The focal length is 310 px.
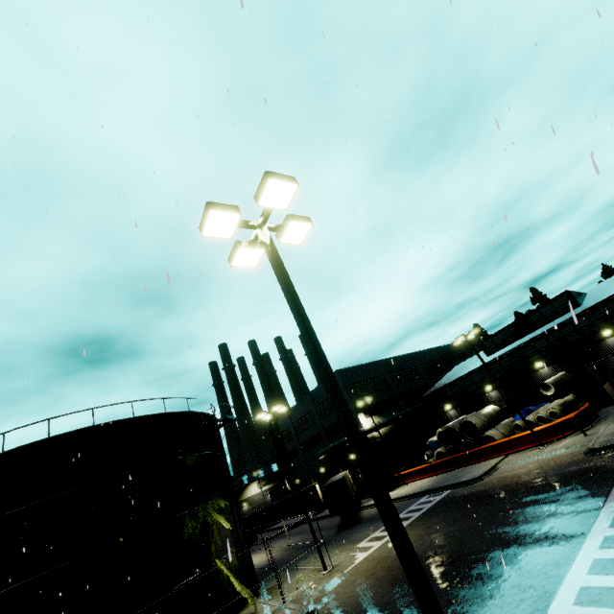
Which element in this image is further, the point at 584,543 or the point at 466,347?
the point at 466,347

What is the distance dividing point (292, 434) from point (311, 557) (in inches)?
1151

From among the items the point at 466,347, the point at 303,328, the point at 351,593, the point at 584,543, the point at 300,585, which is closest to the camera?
the point at 303,328

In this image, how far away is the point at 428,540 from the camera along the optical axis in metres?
16.3

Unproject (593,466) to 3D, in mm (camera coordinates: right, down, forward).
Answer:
(14859, 8288, 15930)

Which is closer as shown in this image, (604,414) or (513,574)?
(513,574)

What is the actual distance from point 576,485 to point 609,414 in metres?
14.3

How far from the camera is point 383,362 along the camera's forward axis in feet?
154

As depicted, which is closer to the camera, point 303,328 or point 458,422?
point 303,328

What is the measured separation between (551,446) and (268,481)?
66120mm

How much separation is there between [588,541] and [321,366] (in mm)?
12356

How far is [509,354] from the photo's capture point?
33.2 metres

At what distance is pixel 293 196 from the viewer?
6.15 meters

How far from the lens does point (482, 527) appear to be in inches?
587

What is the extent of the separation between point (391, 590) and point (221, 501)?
1219 centimetres

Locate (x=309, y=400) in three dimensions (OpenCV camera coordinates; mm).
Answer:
(366, 14263, 46812)

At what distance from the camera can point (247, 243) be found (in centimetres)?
699

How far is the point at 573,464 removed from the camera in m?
17.5

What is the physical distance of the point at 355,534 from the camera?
2406 centimetres

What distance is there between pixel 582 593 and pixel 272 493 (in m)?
58.9

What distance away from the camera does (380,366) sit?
4588 cm

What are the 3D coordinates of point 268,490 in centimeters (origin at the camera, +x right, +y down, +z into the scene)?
(-918, 4342, 7256)

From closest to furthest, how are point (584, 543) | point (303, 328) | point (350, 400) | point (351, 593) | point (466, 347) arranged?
point (303, 328), point (584, 543), point (351, 593), point (350, 400), point (466, 347)
